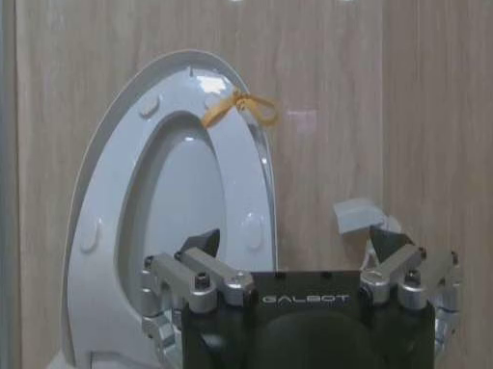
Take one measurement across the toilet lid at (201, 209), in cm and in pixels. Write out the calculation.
Physical size ~ 38.8 cm
Edge pixels: (71, 209), (274, 209)
Apparent size = 274 - 71 = 203 px
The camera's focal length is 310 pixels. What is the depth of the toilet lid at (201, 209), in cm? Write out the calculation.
Distance = focal length * physical size / apparent size = 310 * 38.8 / 203 = 59.3 cm
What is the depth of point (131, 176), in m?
0.599
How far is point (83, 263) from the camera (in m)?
0.557
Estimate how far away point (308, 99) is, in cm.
91.3
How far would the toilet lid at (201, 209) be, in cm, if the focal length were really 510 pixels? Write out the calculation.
Distance = focal length * physical size / apparent size = 510 * 38.8 / 203 = 97.5 cm
